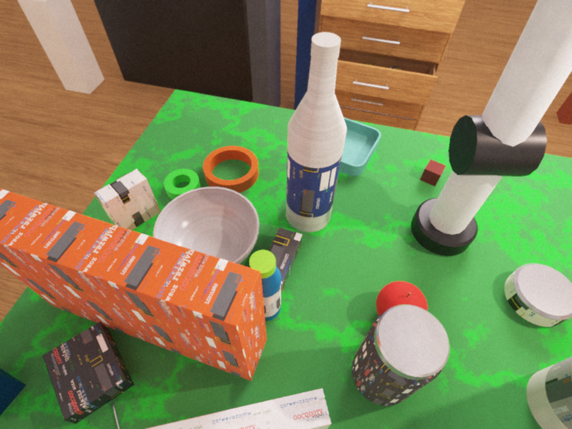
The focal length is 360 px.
What's the camera depth reading for the box at <129, 201>? In inches, please. Round it.
Approximately 22 inches
which one is more distant the spot at pixel <255, 302> or the bowl at <210, 223>
The bowl at <210, 223>
how far is the bowl at <210, 223> from the can at <540, 294> in real life
In inches, please. Round it.
Approximately 19 inches
Given the can at <540, 294> and the spot at pixel <543, 186>, return the one closer to the camera.
The can at <540, 294>
Say which is nearer to the lens: the spot at pixel <275, 48> or the spot at pixel <227, 282>.
The spot at pixel <227, 282>
So how far away from us is the spot at pixel <206, 298> in this picture? In inches, please. Round it.
Approximately 12 inches
Please estimate how far the spot at pixel <181, 183> lies from the spot at pixel <255, 302>. In inches, please. Round it.
Approximately 15 inches
